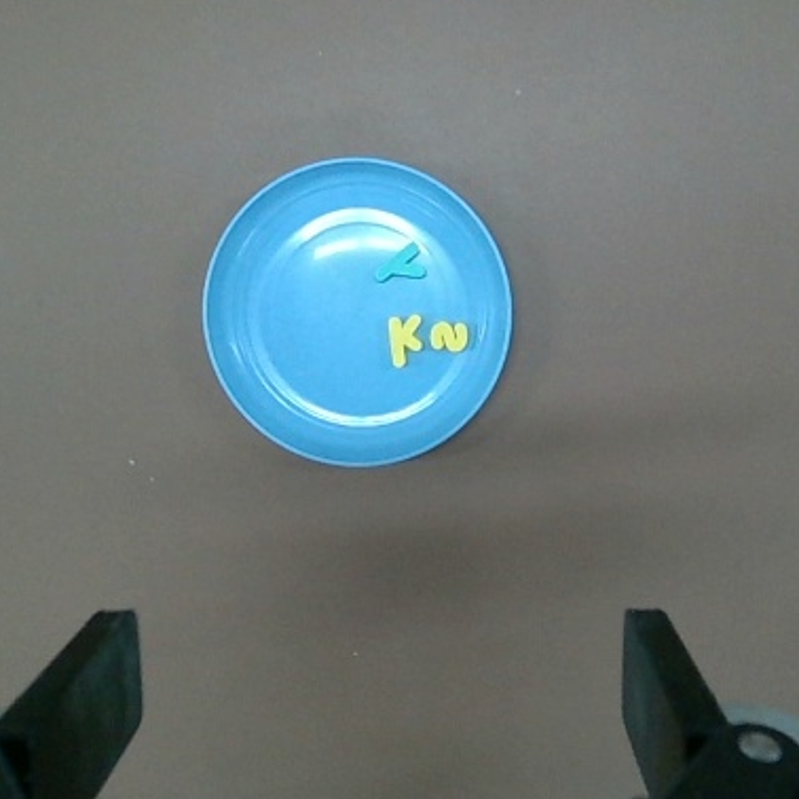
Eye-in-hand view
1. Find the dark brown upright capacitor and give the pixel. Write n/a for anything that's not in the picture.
n/a
2. From fingertips to the blue plate at (286, 337), what's the distance, in cm? Roughly is fine. Don't use digits. Write n/a for anything that's not in the picture.
Thirty-nine centimetres
